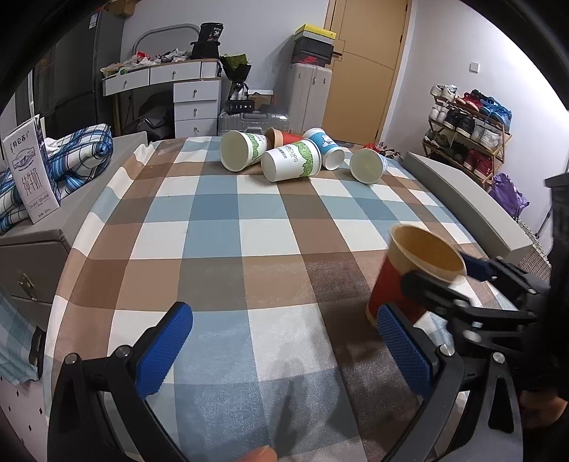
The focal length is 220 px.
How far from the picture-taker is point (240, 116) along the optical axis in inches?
47.61

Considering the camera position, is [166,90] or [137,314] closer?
[137,314]

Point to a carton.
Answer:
[30, 171]

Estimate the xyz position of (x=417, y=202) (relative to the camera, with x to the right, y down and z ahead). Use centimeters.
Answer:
(28.6, -8.8, 40.6)

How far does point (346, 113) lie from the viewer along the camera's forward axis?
1.93 meters

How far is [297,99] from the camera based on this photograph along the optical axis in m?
1.38

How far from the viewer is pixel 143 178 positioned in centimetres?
31.5

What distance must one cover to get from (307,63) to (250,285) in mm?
1793

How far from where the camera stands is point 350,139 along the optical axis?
7.039 ft

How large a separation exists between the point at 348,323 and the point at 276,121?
1403mm

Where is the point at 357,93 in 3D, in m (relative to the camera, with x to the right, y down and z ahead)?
(0.745, -1.535, 1.782)

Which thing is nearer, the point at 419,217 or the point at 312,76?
the point at 419,217

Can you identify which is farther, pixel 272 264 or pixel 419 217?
pixel 419 217

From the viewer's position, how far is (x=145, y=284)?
0.18 m

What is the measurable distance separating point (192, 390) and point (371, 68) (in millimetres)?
2573

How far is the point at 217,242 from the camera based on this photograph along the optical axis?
0.23 m

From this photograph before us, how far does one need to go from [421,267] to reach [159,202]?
312 millimetres

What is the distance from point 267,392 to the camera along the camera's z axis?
130 millimetres

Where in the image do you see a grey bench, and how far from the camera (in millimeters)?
(462, 192), 403 millimeters
